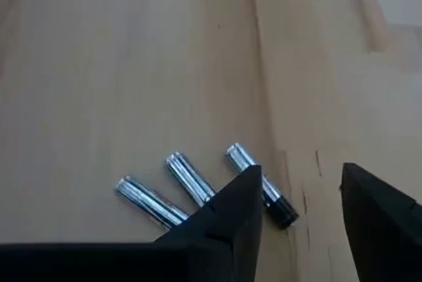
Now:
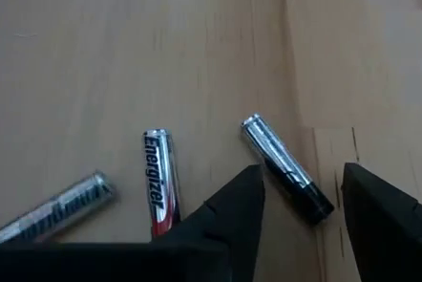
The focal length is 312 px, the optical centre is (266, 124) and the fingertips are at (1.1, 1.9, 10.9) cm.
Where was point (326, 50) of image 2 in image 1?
[293, 89]
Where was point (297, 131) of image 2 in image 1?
[272, 154]
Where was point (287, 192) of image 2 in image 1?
[267, 202]
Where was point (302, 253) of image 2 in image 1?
[277, 251]
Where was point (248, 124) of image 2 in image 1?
[230, 151]
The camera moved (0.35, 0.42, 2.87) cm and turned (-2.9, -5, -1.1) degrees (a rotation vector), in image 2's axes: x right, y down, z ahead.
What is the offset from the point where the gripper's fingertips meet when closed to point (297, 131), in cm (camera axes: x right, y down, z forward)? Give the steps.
Match in image 1: (272, 154)
Lens distortion: small
With the camera's turn undone = (272, 154) rotated by (2.9, 5, 1.1) degrees = (299, 139)
Shift in y = 139 - 131 = 8 px, too small to triangulate
Depth by eye ≈ 11.6 cm
Right of the camera = (x - centre x) * depth / focal length = (297 - 266) * 11.6 / 312 = 1.2 cm
Down from the camera = (y - centre y) * depth / focal length = (131 - 124) * 11.6 / 312 = 0.3 cm
Offset = (right, down, depth) - fingertips = (1.2, 0.3, 11.6) - (1.1, 1.9, 10.9) = (0.1, -1.6, 0.7) cm
Between the fingers? maybe
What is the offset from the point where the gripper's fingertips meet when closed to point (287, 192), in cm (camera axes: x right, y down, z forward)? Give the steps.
Match in image 1: (267, 202)
Lens distortion: small
With the camera's turn undone = (267, 202) rotated by (2.9, 5, 1.1) degrees = (293, 186)
Shift in x = 293 - 287 = 6 px, too small to triangulate
Depth by eye ≈ 10.3 cm
Right of the camera = (x - centre x) * depth / focal length = (287 - 266) * 10.3 / 312 = 0.7 cm
Down from the camera = (y - centre y) * depth / focal length = (192 - 124) * 10.3 / 312 = 2.2 cm
Offset = (right, down, depth) - fingertips = (0.7, 2.2, 10.3) - (1.1, 1.9, 10.9) = (-0.4, 0.3, -0.6) cm
Between the fingers? yes
